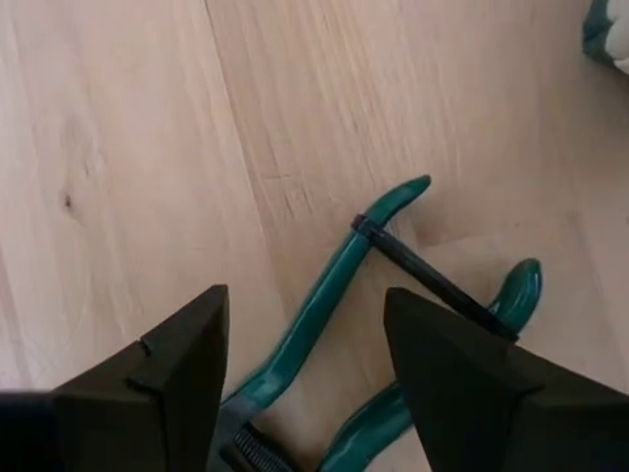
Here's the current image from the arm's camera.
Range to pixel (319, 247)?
13.7 cm
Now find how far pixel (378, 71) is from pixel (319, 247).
5.9 cm
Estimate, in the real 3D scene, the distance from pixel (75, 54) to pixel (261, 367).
12.4 cm
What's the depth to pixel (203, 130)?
13.8 cm
